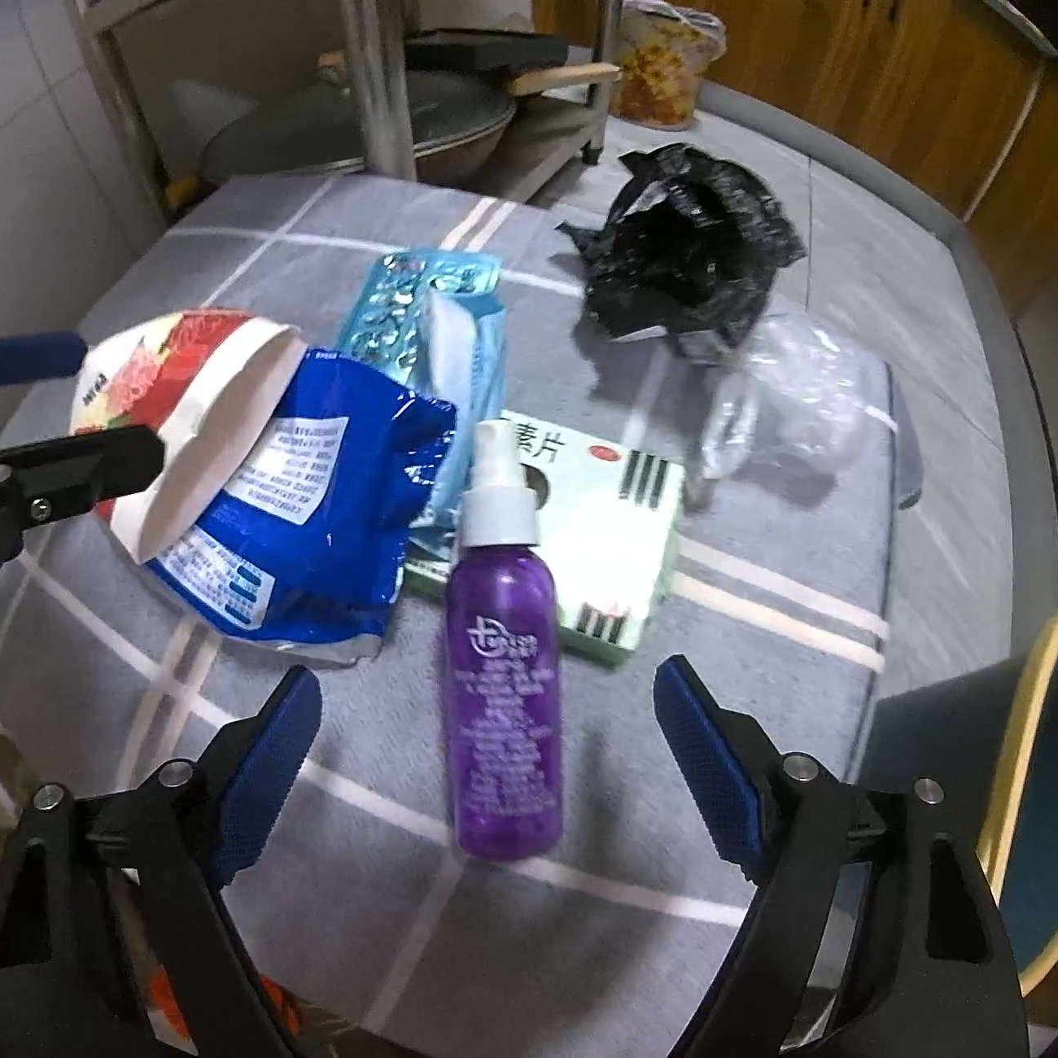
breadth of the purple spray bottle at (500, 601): 3.0 cm
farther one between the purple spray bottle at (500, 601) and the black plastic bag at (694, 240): The black plastic bag
